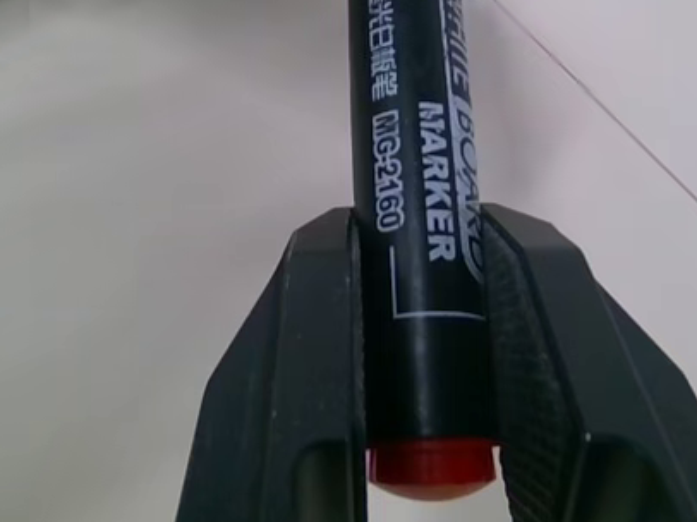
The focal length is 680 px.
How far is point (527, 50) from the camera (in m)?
0.307
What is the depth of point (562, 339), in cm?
6.5
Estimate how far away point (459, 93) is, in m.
0.096
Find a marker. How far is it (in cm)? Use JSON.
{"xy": [414, 151], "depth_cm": 8.9}
